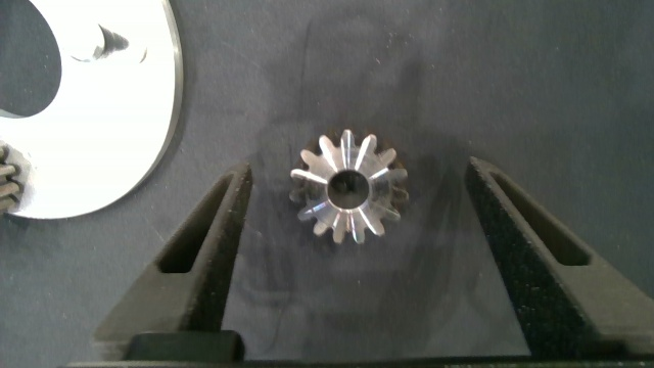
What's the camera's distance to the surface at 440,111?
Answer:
The camera is 0.135 m from the surface at 440,111.
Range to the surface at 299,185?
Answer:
Estimated at 0.116 m.
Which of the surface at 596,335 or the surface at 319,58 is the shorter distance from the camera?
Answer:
The surface at 596,335 is nearer.
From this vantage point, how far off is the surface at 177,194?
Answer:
Its depth is about 0.151 m.
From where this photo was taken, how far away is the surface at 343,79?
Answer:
It's 0.133 m away.
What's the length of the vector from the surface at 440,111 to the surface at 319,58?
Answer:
My estimate is 0.053 m.
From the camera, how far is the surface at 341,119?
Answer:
Its depth is about 0.137 m.
